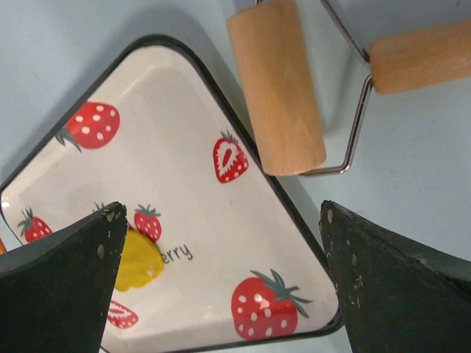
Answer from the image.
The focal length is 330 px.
Query: To grab the smooth cylindrical wooden roller @ (265, 31), do I steer left or right?
Result: To reach the smooth cylindrical wooden roller @ (265, 31), the hand has to go right.
Query: Where's the tray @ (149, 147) relative to the claw, left or right?
Result: With the gripper as reference, the tray sits to the left.
Query: Would the hand remain short of the yellow dough following a 10 cm forward move along its axis? Return a boolean.
Result: false
Query: I need to line up with the yellow dough. How far sideways?
Result: Measured sideways from the fingers, the position of the yellow dough is 8.2 cm left.
Query: What forward distance along the tool axis separates the fingertips from the smooth cylindrical wooden roller @ (265, 31)?
Result: The remaining forward travel before the fingers are even with the smooth cylindrical wooden roller @ (265, 31) is 8.2 cm.
Query: How far forward must the end effector still travel before its fingertips draw level with the tray?
Result: Measured along the approach axis, the fingertips are short of the tray by 11.0 cm.
